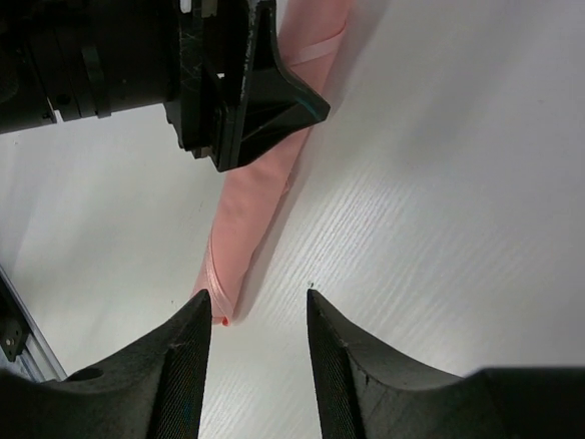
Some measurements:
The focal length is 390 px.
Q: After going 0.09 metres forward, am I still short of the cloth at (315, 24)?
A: Yes.
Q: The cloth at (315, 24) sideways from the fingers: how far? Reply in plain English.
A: The lateral offset of the cloth at (315, 24) from the gripper fingertips is 0.036 metres right.
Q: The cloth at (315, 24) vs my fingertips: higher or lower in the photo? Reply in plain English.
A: In the photo, the cloth at (315, 24) appears higher than the fingertips.
